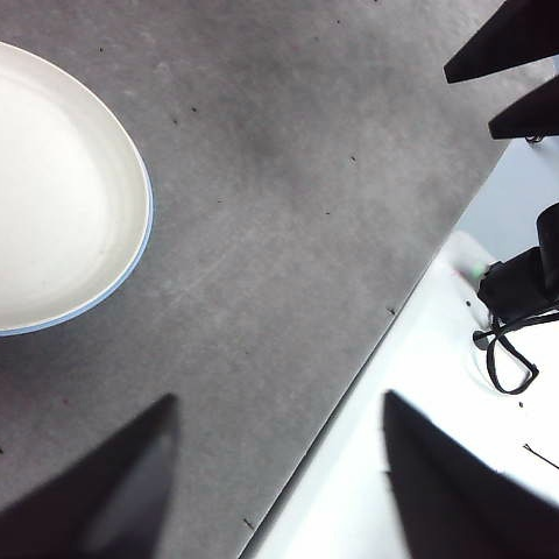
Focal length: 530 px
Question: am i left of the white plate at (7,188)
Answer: No

